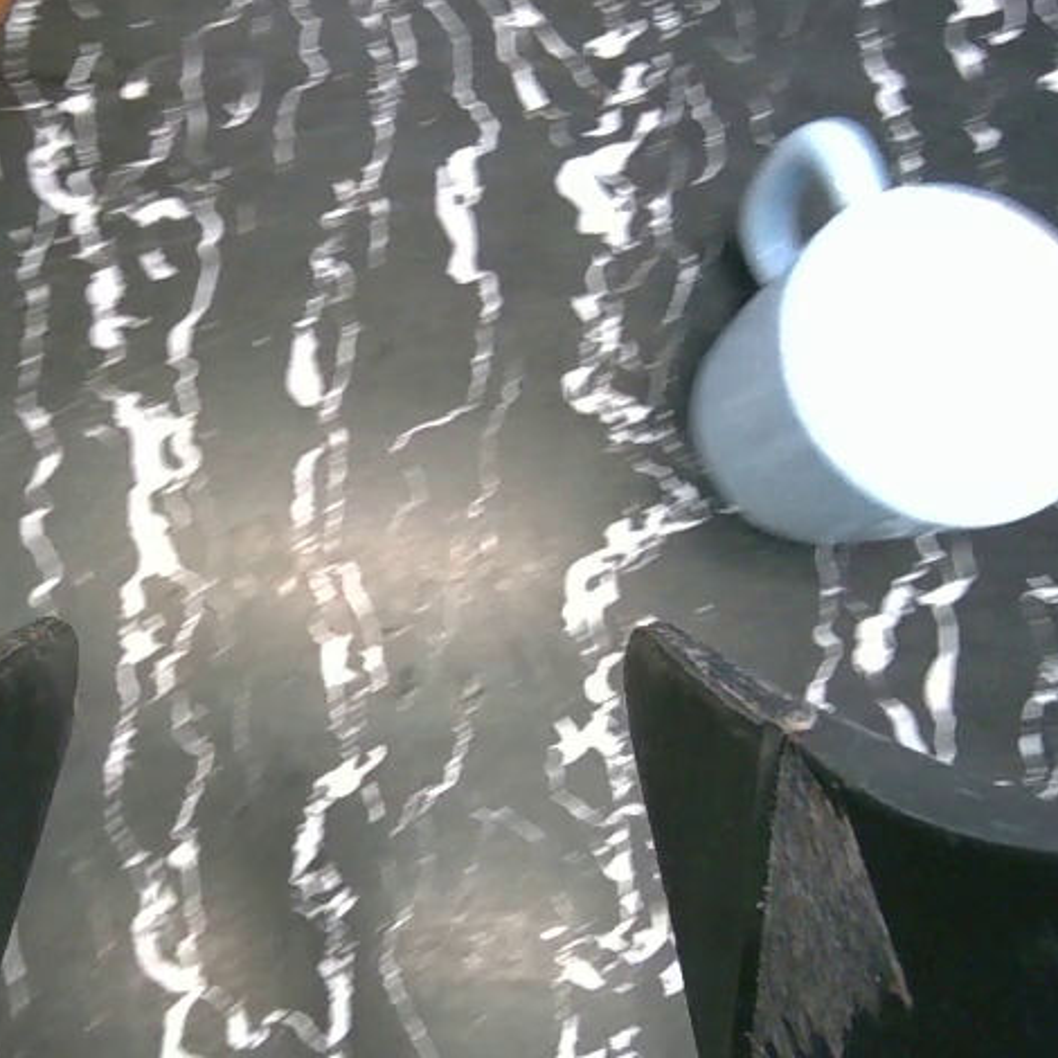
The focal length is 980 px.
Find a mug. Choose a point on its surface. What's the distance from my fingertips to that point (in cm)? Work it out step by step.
Where the fingertips would meet: pixel (346, 643), depth ≈ 14.9 cm
Mug: pixel (903, 404), depth ≈ 27.2 cm
Forward = object depth - fingertip depth = 27.2 - 14.9 = 12.3 cm
Right of the fingertips ≈ 15.0 cm
Down from the fingertips ≈ -5.2 cm
Straight-line distance = sqrt(forward^2 + right^2 + down^2) = sqrt(12.3^2 + 15.0^2 + (-5.2)^2) = 20.1 cm
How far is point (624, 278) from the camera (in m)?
0.360
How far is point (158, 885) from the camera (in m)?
0.312
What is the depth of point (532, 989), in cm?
32.0
